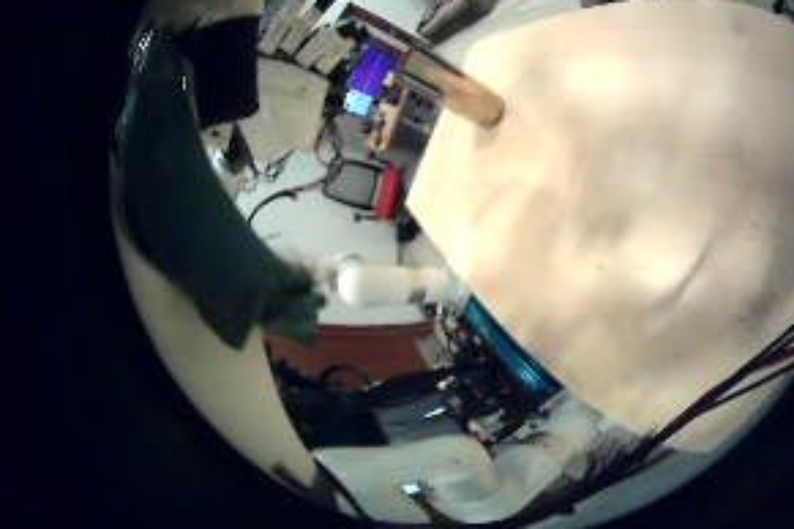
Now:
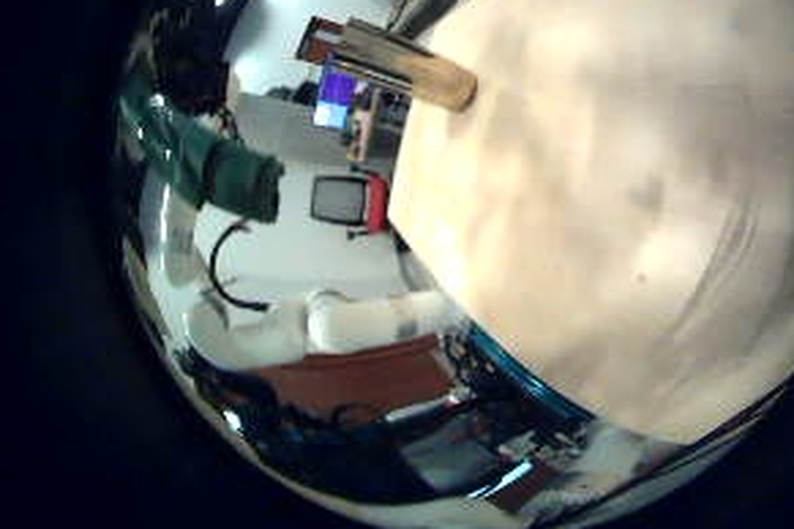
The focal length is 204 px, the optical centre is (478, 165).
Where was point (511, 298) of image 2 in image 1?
[508, 279]
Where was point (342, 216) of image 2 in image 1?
[354, 199]
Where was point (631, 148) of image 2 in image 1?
[609, 180]
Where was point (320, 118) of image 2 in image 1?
[346, 104]
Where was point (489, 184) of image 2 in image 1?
[504, 190]
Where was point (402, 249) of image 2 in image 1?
[403, 238]
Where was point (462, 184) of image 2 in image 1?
[482, 187]
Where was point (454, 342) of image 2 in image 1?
[450, 316]
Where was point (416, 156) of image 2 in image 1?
[442, 158]
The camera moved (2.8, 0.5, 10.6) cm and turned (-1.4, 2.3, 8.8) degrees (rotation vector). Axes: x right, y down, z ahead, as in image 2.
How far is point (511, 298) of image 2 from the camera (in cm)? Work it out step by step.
Match in image 1: (508, 279)
Lens distortion: too large to triangulate
Estimated depth: about 27.1 cm
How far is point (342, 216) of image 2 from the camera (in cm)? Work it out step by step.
Match in image 1: (354, 199)
Lens distortion: too large to triangulate
Estimated depth: about 164.6 cm
